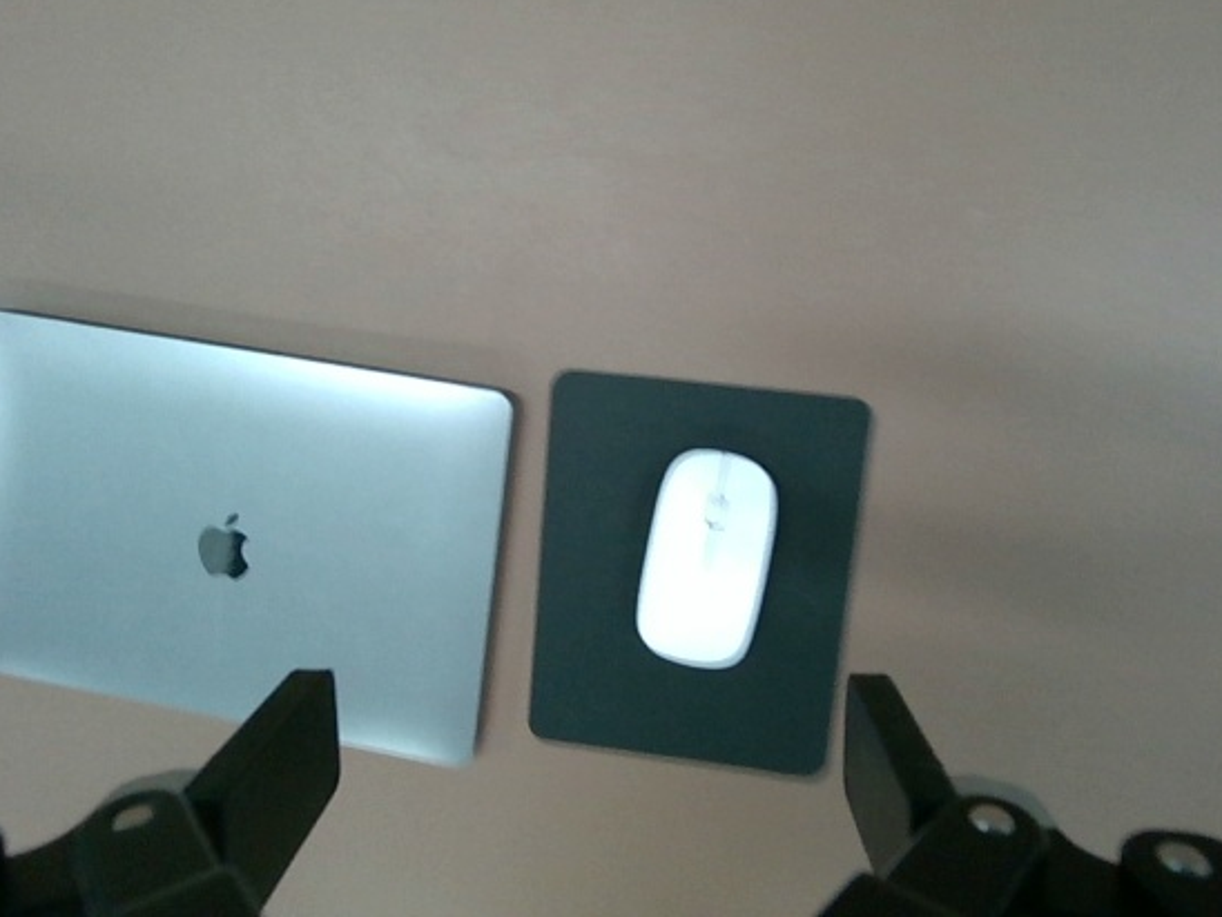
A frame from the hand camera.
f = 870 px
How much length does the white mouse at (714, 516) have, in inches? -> 4 inches or so.
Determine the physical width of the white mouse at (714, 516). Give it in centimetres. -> Around 6 centimetres across.
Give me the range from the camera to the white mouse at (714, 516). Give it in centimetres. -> It's 43 centimetres away.
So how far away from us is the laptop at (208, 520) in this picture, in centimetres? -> Roughly 47 centimetres.
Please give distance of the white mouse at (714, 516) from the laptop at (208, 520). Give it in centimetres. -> The distance is about 27 centimetres.
